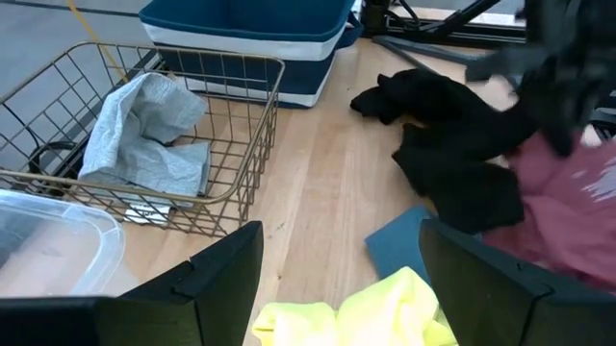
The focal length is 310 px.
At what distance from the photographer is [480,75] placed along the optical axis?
0.27 meters

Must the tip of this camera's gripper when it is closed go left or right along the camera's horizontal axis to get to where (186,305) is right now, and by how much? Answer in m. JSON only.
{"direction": "left", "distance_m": 0.032}

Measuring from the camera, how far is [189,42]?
0.42 m

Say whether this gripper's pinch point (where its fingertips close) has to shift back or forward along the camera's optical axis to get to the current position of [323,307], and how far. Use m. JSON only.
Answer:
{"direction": "forward", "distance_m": 0.105}

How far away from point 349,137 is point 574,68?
0.26m

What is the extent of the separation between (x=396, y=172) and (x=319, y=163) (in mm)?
104

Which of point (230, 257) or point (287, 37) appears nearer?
point (230, 257)

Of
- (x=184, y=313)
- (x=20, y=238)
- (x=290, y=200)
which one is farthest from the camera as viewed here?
(x=290, y=200)

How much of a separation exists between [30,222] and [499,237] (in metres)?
0.40

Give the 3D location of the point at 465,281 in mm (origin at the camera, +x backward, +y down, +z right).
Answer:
(-80, 27, 40)

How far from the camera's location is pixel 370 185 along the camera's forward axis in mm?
404

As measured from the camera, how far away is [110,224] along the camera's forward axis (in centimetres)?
19.7

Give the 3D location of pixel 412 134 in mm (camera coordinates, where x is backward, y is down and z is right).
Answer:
(-423, -57, 139)

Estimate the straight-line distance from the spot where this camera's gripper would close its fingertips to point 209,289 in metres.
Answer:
0.06

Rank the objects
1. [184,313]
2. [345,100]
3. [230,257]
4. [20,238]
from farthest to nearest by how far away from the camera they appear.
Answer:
[345,100] → [20,238] → [230,257] → [184,313]

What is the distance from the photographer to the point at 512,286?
0.06m

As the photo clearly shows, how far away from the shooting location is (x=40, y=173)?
392 millimetres

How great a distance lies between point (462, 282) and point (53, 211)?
0.24 meters

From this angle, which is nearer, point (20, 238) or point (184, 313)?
point (184, 313)

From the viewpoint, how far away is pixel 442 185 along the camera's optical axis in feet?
1.13

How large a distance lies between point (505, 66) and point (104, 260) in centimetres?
31.5

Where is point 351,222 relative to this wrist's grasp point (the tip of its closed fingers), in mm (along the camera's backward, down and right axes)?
(-259, 36, 39)

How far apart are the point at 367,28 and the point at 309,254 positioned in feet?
1.69

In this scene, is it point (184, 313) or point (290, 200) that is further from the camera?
point (290, 200)

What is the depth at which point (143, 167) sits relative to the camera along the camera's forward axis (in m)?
0.38

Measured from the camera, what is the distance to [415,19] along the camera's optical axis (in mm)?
661

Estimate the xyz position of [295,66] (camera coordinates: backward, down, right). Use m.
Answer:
(-0.426, -0.150, -0.021)
